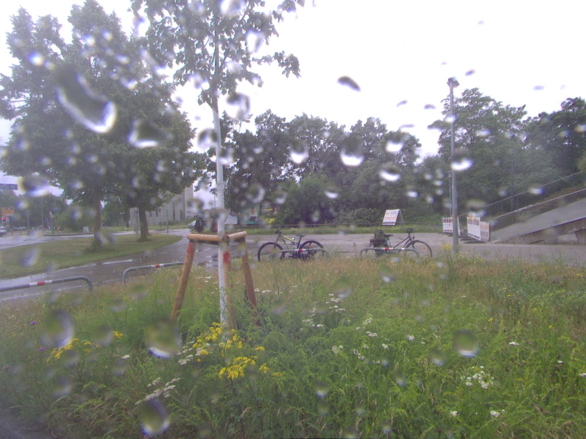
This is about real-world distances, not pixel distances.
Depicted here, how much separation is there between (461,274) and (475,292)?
721mm

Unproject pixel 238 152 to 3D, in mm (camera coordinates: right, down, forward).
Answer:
(-7694, -9202, 52180)

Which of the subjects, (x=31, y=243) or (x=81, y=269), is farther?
(x=31, y=243)

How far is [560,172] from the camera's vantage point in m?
33.1

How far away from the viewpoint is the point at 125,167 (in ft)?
54.2

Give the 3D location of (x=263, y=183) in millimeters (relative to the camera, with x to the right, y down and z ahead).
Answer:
(-3963, -4793, 49745)

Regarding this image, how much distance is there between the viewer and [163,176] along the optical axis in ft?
82.0

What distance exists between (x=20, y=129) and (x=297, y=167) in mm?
57496

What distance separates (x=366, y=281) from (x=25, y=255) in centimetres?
1642

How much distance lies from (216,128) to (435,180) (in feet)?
136

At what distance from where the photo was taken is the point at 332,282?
21.0 ft

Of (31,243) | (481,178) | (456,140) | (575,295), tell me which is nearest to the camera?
(575,295)

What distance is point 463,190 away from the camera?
38.5 m

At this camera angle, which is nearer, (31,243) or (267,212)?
(31,243)

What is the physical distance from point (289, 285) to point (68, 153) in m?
13.0

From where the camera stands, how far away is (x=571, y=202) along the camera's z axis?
13.3m

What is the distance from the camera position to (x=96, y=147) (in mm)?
15173

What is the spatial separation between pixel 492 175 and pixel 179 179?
30930mm

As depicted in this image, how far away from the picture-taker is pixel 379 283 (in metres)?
5.95

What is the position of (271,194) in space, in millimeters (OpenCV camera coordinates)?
(-2478, -2939, 43997)

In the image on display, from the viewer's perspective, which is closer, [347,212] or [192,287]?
[192,287]

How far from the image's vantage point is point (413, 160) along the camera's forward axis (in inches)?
1670

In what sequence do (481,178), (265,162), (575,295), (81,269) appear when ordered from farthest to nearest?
1. (265,162)
2. (481,178)
3. (81,269)
4. (575,295)
